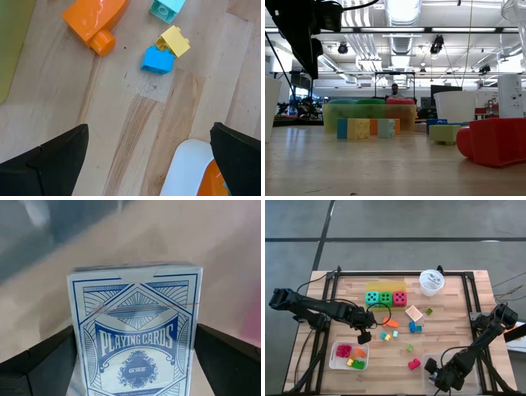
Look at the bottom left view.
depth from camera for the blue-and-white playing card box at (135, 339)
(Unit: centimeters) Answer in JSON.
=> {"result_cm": 9.6}
